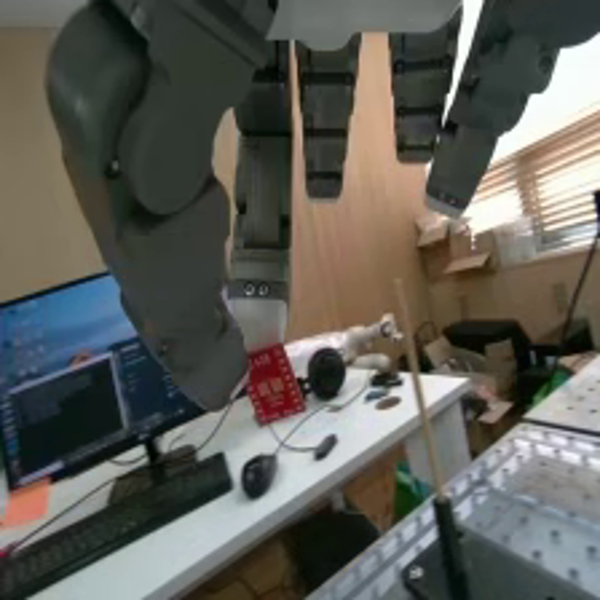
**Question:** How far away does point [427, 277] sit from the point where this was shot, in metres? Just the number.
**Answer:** 3.515

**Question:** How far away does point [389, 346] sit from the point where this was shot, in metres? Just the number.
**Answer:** 3.274

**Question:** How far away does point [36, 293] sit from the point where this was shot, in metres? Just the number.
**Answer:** 0.844

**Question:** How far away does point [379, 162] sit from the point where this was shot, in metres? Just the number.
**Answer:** 3.383

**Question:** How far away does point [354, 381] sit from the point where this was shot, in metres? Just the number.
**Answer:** 1.066

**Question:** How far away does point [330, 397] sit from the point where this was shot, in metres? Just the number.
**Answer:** 1.005

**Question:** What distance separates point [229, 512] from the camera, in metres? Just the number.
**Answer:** 0.634

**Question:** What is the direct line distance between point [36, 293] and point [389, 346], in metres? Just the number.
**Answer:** 2.816

